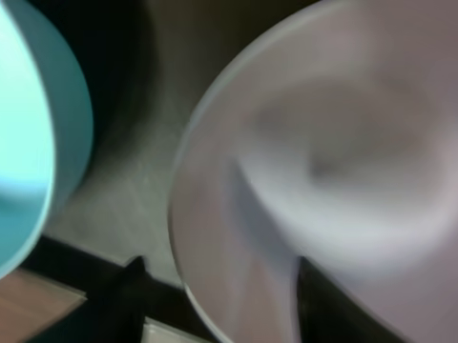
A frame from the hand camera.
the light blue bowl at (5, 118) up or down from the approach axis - Up
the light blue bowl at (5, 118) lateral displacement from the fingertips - Left: 3.7in
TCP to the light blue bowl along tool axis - 2.4in
